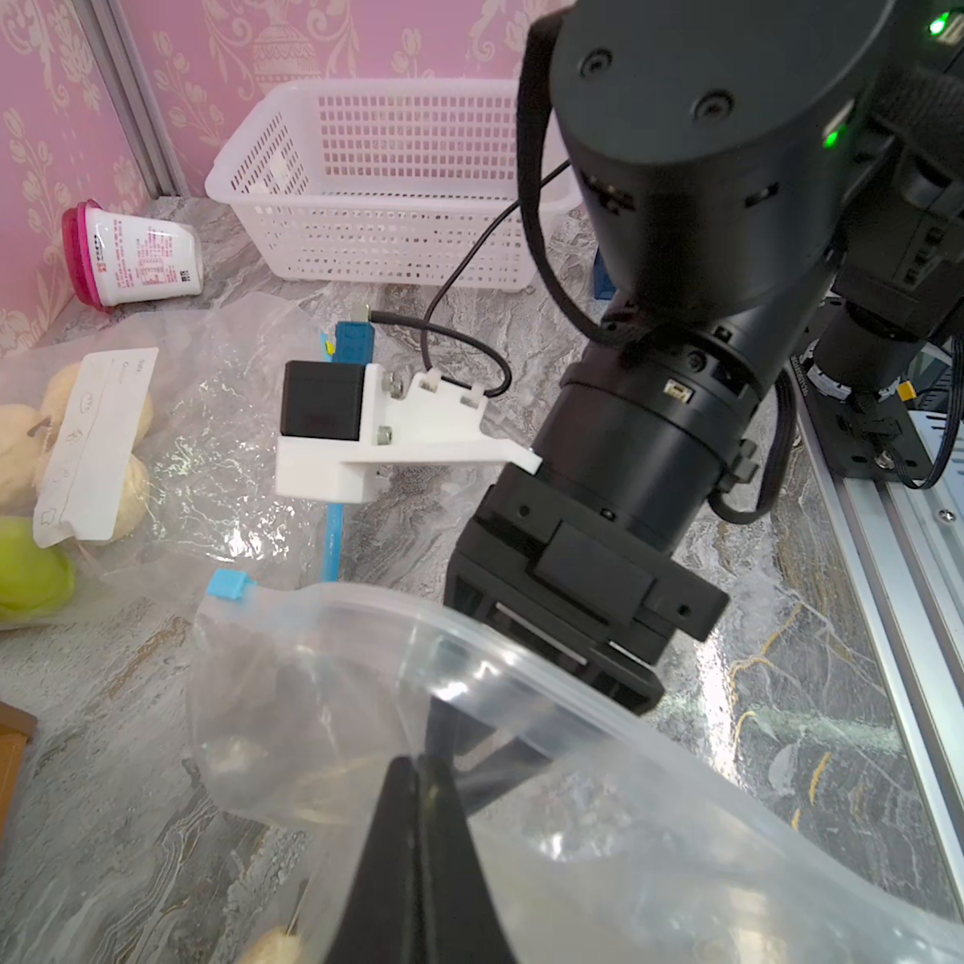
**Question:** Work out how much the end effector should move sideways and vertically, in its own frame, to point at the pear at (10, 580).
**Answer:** 25.3 centimeters to the left, then 11.8 centimeters down.

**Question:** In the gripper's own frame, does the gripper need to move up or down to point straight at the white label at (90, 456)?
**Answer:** Down.

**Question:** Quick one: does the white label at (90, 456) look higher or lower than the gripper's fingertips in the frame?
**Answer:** Higher.

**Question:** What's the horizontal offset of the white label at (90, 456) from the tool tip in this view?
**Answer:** 20.1 centimeters to the left.

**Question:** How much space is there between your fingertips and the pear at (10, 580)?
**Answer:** 34.7 centimeters.

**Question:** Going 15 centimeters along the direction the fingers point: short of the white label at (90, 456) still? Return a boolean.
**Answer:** True

